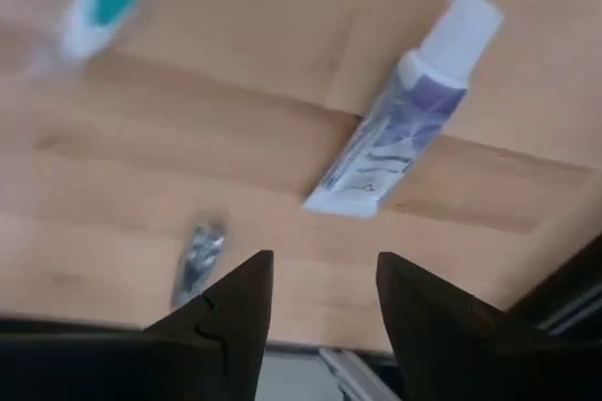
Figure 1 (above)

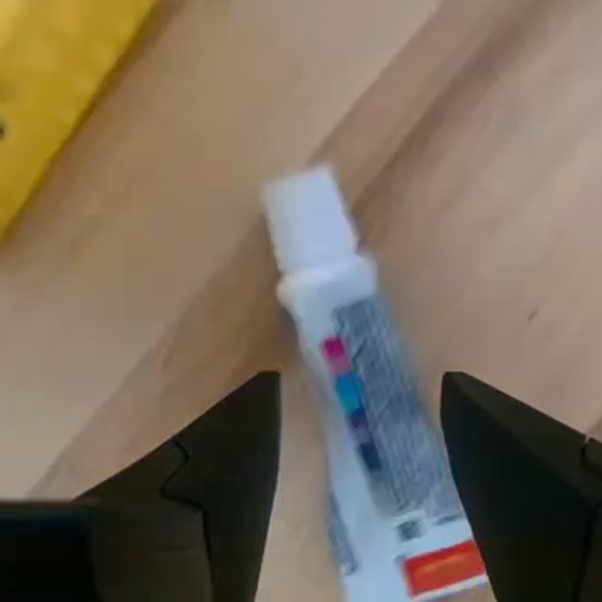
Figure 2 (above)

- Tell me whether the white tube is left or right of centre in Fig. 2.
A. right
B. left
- A
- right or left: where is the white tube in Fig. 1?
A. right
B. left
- A
